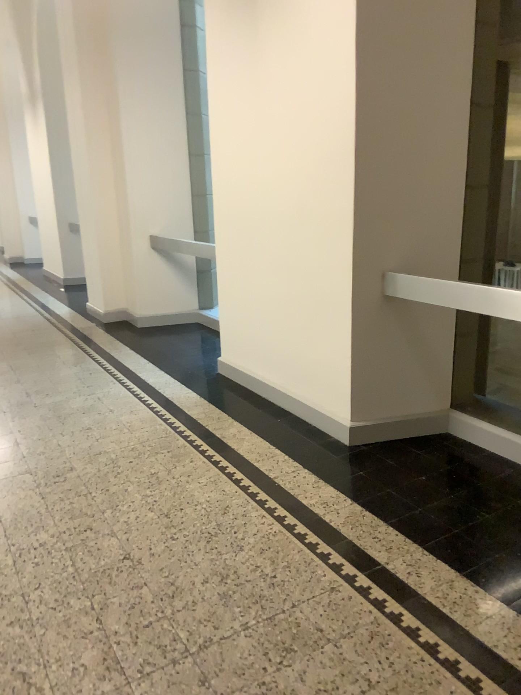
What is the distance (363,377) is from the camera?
124 inches

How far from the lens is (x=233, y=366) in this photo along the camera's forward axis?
4.30m

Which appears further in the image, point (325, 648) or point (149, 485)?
point (149, 485)

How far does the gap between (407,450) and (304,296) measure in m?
1.05

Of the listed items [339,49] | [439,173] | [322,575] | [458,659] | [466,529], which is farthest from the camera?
[439,173]

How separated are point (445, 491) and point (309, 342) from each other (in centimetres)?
116

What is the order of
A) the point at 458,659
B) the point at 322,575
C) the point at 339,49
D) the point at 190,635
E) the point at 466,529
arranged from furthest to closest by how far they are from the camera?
the point at 339,49 → the point at 466,529 → the point at 322,575 → the point at 190,635 → the point at 458,659

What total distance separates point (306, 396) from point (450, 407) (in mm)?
842

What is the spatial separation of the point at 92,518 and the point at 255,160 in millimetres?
2304

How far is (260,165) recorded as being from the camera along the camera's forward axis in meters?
3.56

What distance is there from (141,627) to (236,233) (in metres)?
2.67

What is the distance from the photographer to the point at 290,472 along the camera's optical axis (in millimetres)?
2926

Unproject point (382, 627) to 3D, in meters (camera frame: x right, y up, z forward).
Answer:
(0.40, -0.92, 1.89)

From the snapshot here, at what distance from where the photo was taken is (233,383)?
4270 millimetres

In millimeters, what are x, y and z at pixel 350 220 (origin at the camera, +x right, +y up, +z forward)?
(446, 633, 2904)

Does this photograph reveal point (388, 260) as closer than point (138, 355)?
Yes

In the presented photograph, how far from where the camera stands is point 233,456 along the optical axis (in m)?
3.13

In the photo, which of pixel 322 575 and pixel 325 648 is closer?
pixel 325 648

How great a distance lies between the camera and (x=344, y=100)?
2.81m

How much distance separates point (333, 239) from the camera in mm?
3047

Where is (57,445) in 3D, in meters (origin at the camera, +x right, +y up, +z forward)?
(-1.18, -0.58, 3.33)

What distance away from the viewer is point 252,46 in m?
3.43

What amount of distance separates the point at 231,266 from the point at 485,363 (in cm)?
183
